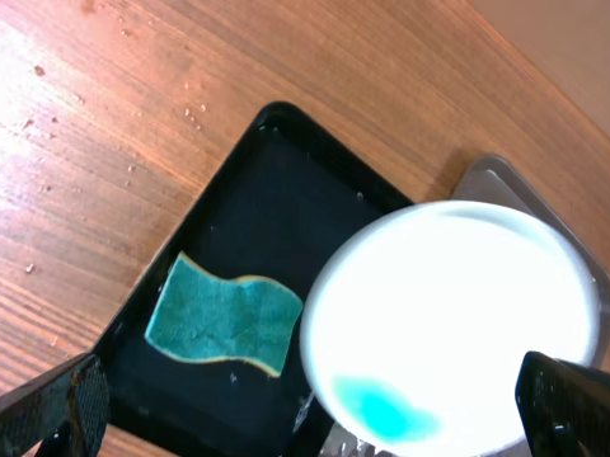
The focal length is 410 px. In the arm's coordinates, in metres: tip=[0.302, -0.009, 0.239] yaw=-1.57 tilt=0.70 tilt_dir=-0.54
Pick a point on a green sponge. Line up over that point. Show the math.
Green sponge: pixel (223, 319)
Spot straight below the gripper: (187, 311)
Gap right in the image ≈ 0.025 m
Gap up in the image ≈ -0.006 m
Image right, in the arm's axes = (cos(yaw), sin(yaw)) = (cos(-1.57), sin(-1.57)) = (0.001, -1.000)
Image up, in the arm's axes = (-sin(yaw), cos(yaw)) = (1.000, 0.001)
Move = gap right × image right + gap up × image up = 0.025 × (0.001, -1.000) + (-0.006) × (1.000, 0.001) = (-0.006, -0.025) m
New position = tip + move = (0.302, -0.009) + (-0.006, -0.025) = (0.296, -0.034) m
Distance to move = √((-0.006)² + (-0.025)²) = 0.026 m
Lined up already (within 0.02 m)? 0.026 ≥ 0.02, so no
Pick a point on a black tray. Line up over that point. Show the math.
Black tray: pixel (292, 196)
Spot straight below the gripper: (187, 311)
Gap right in the image ≈ 0.091 m
Gap up in the image ≈ 0.099 m
Image right, in the arm's axes = (cos(yaw), sin(yaw)) = (cos(-1.57), sin(-1.57)) = (0.001, -1.000)
Image up, in the arm's axes = (-sin(yaw), cos(yaw)) = (1.000, 0.001)
Move = gap right × image right + gap up × image up = 0.091 × (0.001, -1.000) + 0.099 × (1.000, 0.001) = (0.099, -0.091) m
New position = tip + move = (0.302, -0.009) + (0.099, -0.091) = (0.401, -0.100) m
Distance to move = √(0.099² + (-0.091)²) = 0.134 m
Lined up already (within 0.02 m)? 0.134 ≥ 0.02, so no
